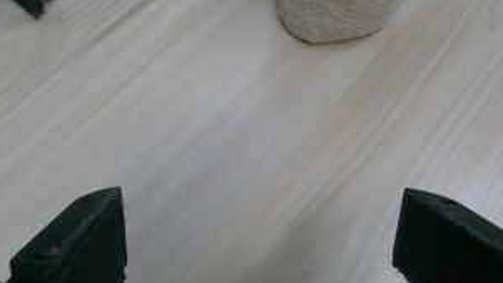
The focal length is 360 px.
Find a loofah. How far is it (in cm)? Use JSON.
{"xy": [331, 14], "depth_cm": 16.8}
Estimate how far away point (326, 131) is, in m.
0.169
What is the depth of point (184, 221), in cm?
15.4
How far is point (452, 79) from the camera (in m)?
0.181
